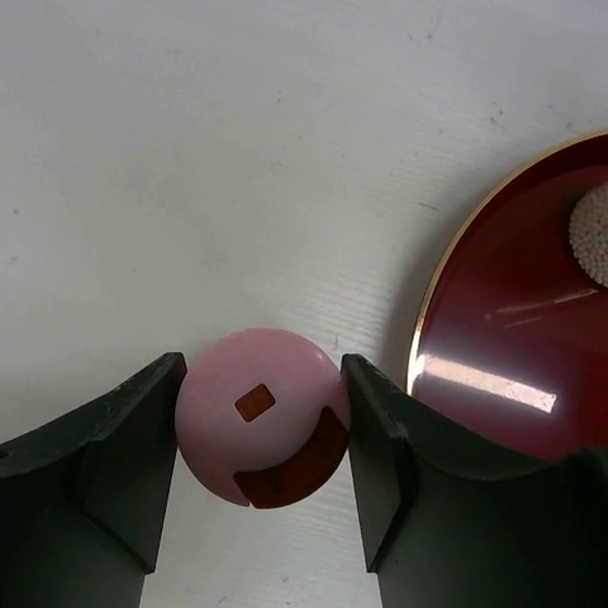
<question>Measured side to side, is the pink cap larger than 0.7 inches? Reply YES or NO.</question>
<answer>YES</answer>
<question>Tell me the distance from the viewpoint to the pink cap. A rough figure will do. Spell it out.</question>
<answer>five inches</answer>
